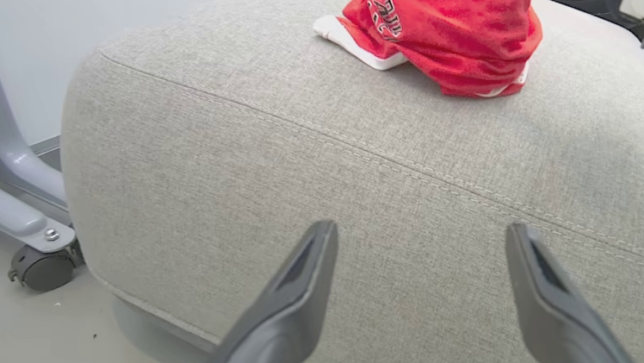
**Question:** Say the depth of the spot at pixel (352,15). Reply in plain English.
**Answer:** The distance from the camera to the spot at pixel (352,15) is 13.2 inches.

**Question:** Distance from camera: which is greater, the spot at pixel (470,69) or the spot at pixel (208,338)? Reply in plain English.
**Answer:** Comparing the spot at pixel (208,338) and the spot at pixel (470,69), the more distant object is the spot at pixel (208,338).

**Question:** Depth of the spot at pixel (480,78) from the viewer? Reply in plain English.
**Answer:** Looking through the camera, the spot at pixel (480,78) is about 10.9 inches away.

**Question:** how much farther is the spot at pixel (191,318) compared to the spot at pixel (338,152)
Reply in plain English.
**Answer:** In this image, the spot at pixel (191,318) is behind the spot at pixel (338,152) by roughly 4.4 inches.

